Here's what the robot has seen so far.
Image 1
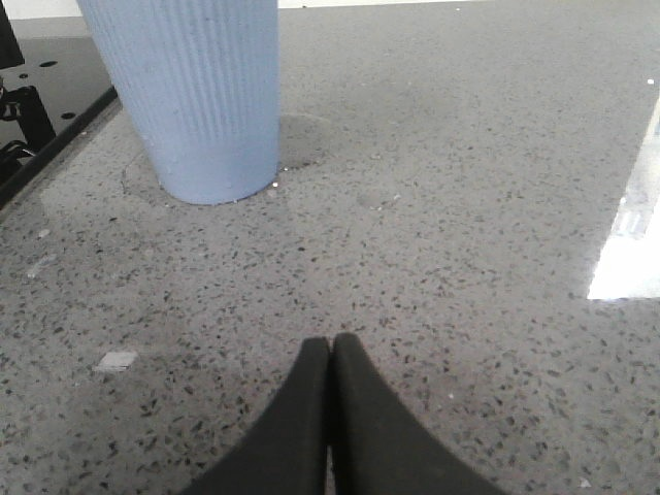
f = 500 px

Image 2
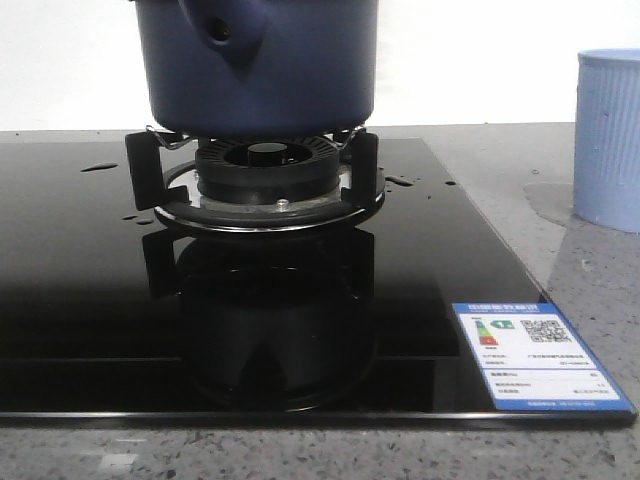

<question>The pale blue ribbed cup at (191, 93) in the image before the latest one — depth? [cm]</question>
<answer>Estimated at 18.9 cm.</answer>
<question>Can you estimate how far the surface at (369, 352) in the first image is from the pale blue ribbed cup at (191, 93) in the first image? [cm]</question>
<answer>roughly 11.5 cm</answer>
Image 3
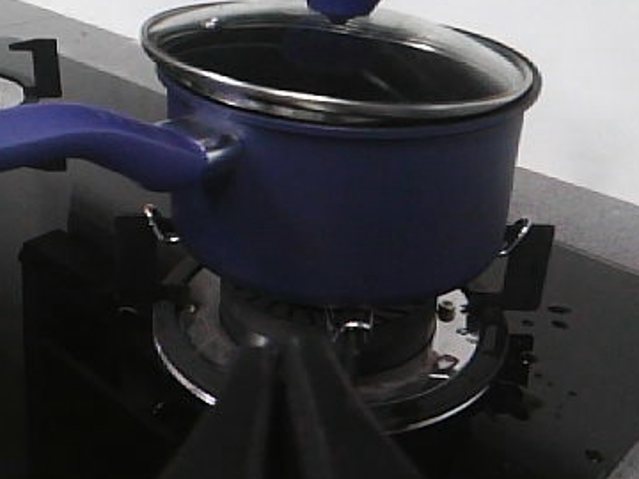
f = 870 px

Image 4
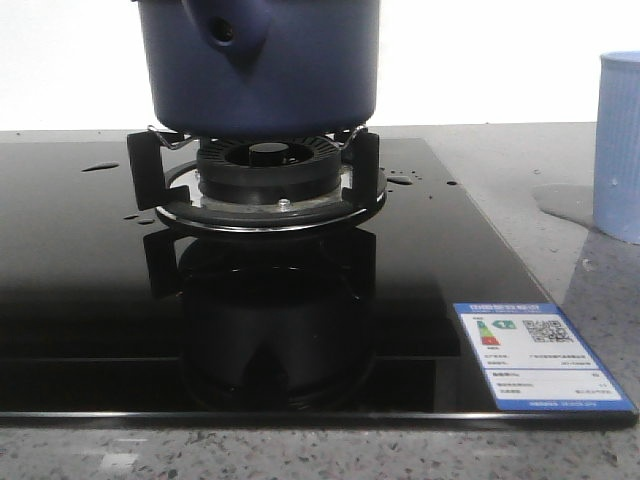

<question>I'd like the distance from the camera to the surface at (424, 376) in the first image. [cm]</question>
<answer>Approximately 14.9 cm.</answer>
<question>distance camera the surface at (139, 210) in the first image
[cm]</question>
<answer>I'd estimate 22.6 cm.</answer>
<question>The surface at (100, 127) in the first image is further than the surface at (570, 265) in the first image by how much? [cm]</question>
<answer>Just about 11.6 cm.</answer>
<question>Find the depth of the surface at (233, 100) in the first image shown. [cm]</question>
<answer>It's about 19.7 cm away.</answer>
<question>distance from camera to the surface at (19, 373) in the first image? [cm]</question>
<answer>It's 15.8 cm away.</answer>
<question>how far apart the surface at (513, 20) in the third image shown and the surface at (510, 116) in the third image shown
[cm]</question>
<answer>It comes to 30.0 cm.</answer>
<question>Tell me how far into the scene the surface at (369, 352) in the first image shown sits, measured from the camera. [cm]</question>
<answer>15.7 cm or so.</answer>
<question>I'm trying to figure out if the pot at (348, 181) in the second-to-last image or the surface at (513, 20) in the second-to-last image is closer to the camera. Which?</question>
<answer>Looks like the pot at (348, 181) in the second-to-last image.</answer>
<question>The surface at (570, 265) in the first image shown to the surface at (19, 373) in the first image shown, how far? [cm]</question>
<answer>approx 18.8 cm</answer>
